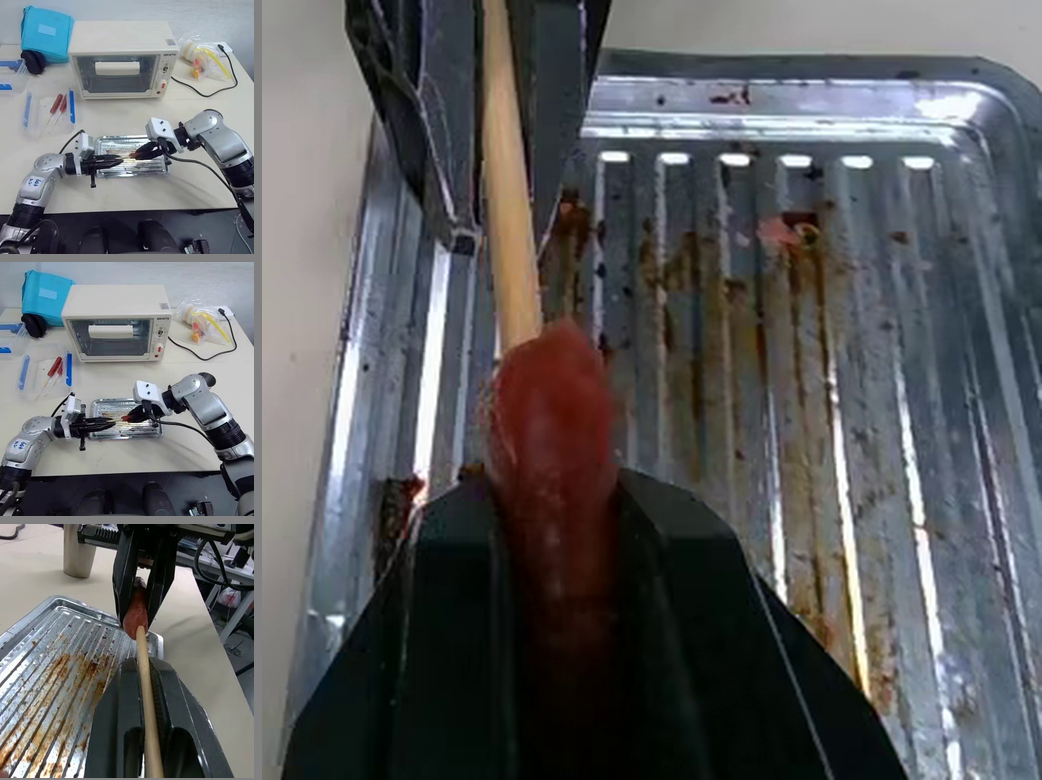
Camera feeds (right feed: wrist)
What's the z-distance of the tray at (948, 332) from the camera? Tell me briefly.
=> I'd say 7.6 inches.
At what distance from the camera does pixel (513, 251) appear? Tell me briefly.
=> Somewhere near 4.1 inches.
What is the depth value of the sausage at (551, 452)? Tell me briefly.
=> 3.2 inches from the camera.
